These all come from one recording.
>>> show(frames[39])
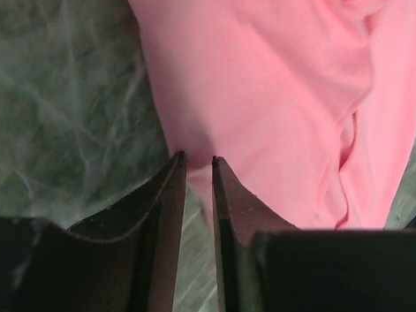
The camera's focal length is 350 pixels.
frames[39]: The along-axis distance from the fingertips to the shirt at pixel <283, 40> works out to 0.04 metres.
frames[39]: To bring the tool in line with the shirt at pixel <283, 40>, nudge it right.
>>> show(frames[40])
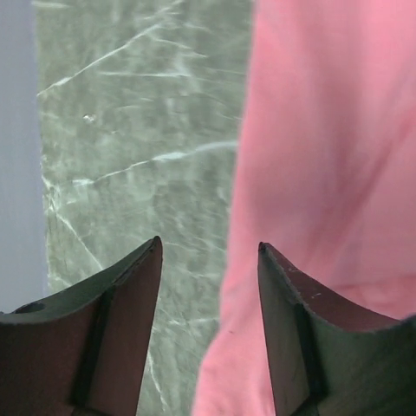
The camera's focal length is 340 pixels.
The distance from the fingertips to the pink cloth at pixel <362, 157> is 0.10 metres.
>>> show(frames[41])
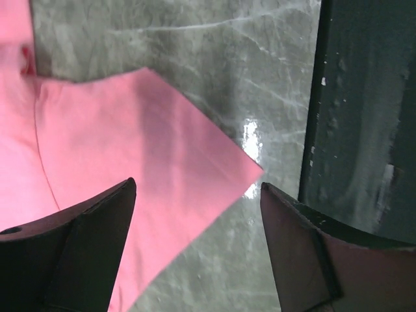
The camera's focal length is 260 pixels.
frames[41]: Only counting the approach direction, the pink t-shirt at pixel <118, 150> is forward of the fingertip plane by 0.05 metres.
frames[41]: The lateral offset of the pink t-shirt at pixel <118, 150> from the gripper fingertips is 0.06 metres left.
